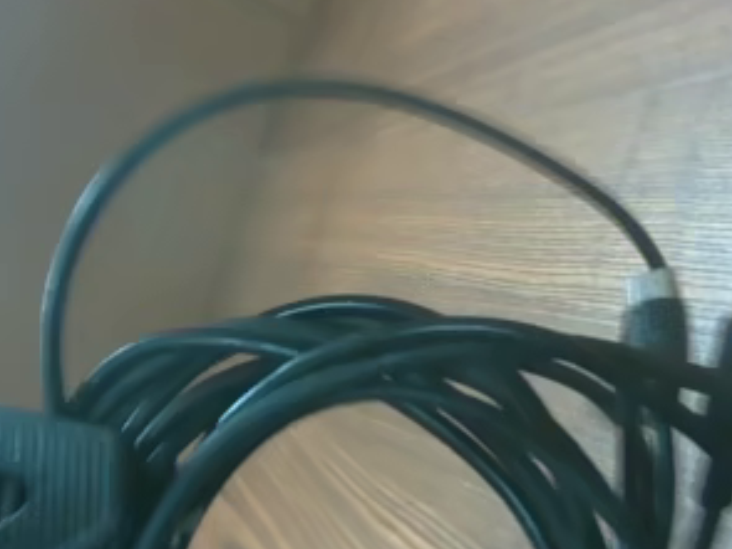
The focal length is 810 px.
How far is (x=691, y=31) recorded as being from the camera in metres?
0.35

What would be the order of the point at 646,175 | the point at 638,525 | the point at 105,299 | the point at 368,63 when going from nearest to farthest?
the point at 638,525
the point at 646,175
the point at 368,63
the point at 105,299

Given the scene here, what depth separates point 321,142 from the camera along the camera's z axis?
74.4 centimetres

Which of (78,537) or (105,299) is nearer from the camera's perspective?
(78,537)

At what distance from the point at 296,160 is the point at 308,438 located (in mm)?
319

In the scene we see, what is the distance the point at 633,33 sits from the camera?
0.38m

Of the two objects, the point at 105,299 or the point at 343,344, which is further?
the point at 105,299

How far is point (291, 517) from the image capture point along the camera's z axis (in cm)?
54.6

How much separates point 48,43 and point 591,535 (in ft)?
2.79

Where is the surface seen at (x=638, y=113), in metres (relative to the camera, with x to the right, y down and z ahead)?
(0.125, -0.073, 0.359)

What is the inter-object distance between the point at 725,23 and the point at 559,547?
285 mm

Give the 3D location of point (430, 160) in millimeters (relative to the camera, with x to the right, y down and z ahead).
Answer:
(44, -75, 534)

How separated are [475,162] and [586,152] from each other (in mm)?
104

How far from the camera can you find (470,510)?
37.4 cm

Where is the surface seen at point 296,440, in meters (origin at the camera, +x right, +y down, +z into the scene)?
(-0.048, 0.119, 0.579)

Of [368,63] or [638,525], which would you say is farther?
[368,63]

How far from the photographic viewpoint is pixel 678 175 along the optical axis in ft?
1.06

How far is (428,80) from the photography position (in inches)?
22.80

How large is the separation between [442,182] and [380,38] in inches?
9.32

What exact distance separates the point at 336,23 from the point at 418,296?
434 millimetres

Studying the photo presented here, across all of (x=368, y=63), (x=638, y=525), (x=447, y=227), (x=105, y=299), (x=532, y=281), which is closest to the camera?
(x=638, y=525)

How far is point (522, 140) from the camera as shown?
440mm

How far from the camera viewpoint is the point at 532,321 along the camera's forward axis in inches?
14.87
